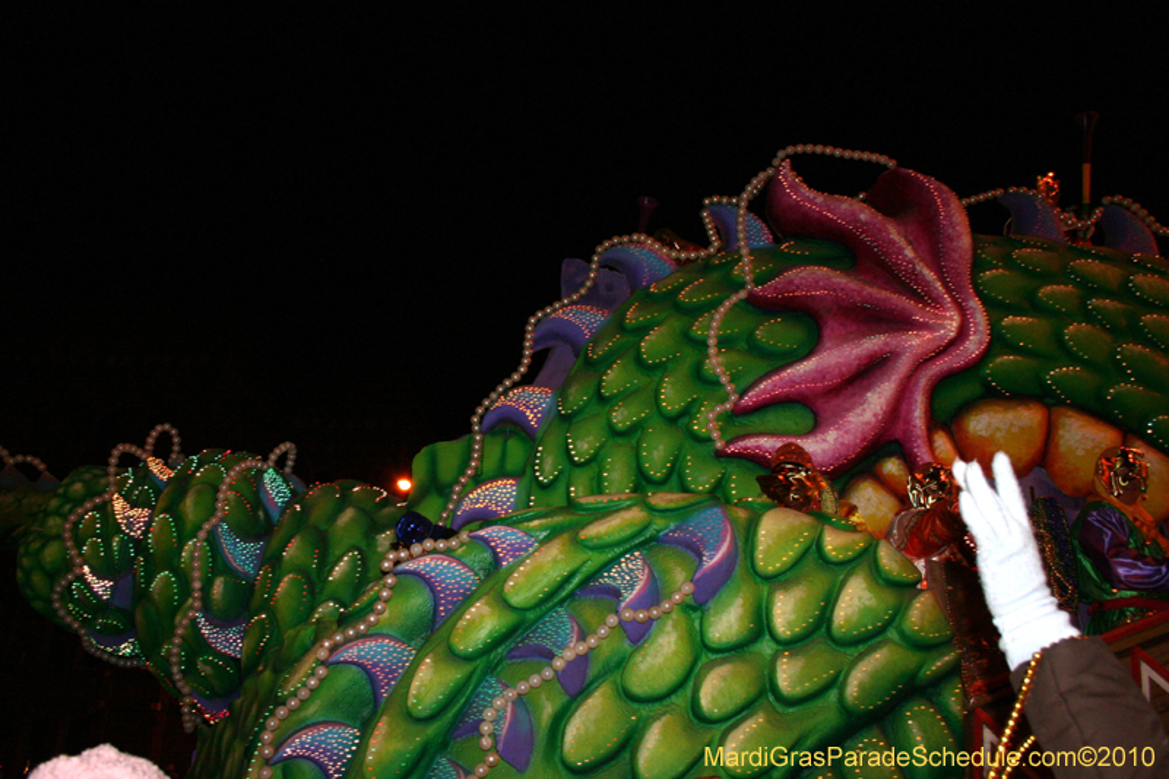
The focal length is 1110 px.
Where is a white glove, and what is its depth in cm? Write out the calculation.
Pixel: (1010, 561)
Endpoints: (975, 462), (1038, 651)
Apparent span = √((1038 − 975)² + (651 − 462)²) = 199 px
True span ≈ 22.0 cm
Depth = focal length × true span ÷ apparent span = 1110 × 22.0 ÷ 199 = 122.7 cm
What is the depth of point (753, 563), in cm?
149.4
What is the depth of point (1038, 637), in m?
1.189
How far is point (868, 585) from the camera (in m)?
1.477
